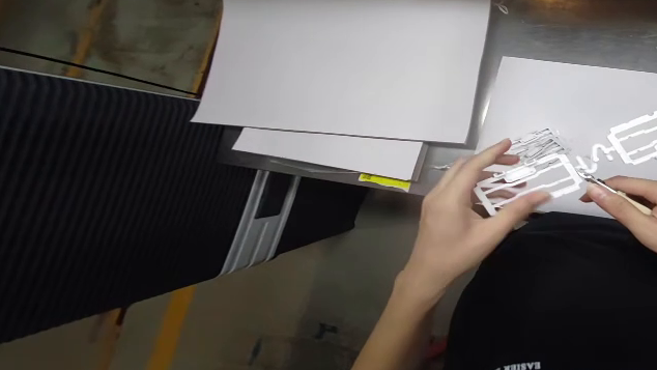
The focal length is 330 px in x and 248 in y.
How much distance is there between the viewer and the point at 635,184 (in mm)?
195

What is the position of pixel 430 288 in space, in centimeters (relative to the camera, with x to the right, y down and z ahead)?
(6.9, 10.7, 27.4)

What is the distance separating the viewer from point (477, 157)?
257mm

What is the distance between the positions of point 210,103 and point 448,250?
2.095 ft

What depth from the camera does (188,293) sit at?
2.342m

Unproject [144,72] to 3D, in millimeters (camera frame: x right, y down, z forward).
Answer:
(-760, -716, 2182)

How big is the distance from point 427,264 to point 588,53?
457mm

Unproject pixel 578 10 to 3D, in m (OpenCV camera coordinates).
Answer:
(0.332, -0.360, 0.379)

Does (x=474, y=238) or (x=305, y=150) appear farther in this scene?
(x=305, y=150)

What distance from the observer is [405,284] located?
11.38 inches

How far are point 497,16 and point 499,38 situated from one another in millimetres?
51

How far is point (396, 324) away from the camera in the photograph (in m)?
0.298

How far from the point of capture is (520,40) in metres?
0.440

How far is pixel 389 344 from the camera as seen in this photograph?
306 mm

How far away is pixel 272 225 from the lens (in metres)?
1.318

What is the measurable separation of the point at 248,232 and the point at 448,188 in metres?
1.075

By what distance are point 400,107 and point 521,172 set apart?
0.339 m

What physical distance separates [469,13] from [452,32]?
0.048 meters

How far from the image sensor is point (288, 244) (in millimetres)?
1409
